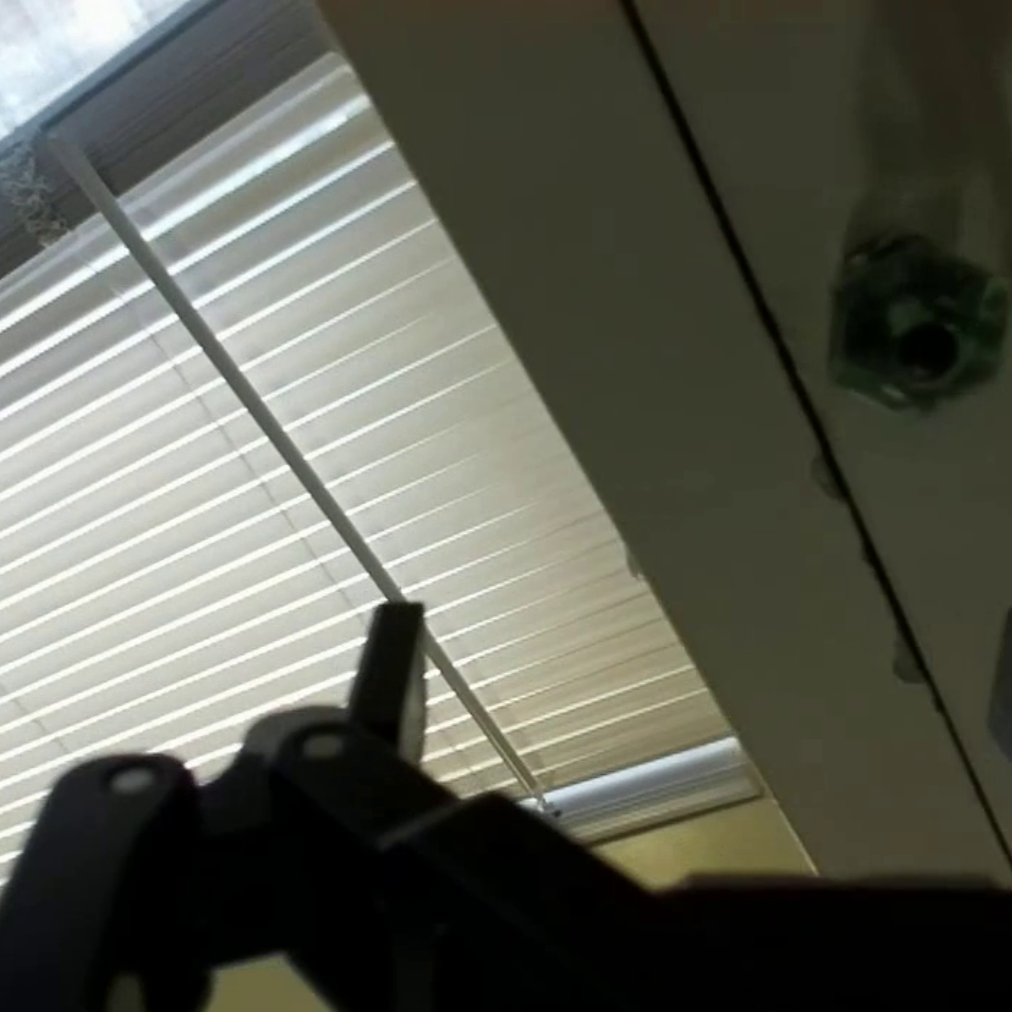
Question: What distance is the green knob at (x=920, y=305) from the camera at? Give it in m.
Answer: Around 0.17 m.

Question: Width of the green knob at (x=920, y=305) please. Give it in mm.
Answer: I'd say 26 mm.

